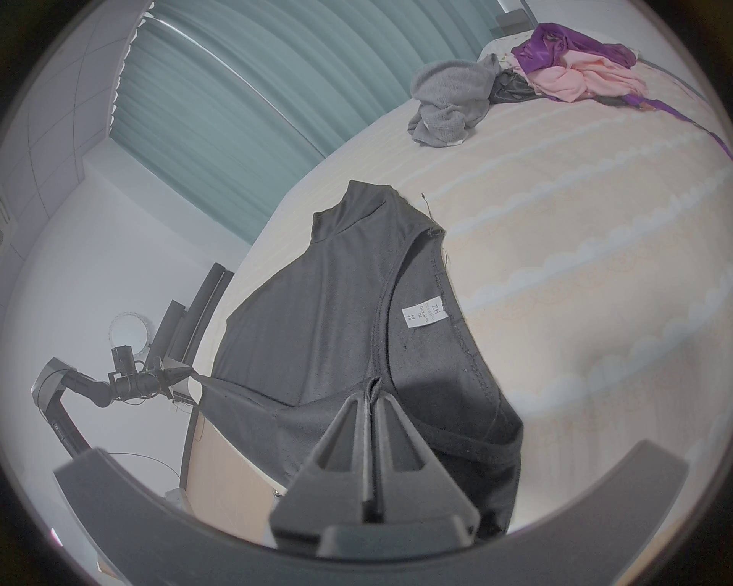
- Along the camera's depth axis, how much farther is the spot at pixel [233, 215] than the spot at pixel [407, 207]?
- 1787 millimetres.
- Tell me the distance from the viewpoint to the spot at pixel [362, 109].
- 1069 millimetres.
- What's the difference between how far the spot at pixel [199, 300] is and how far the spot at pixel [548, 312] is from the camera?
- 1647 millimetres.
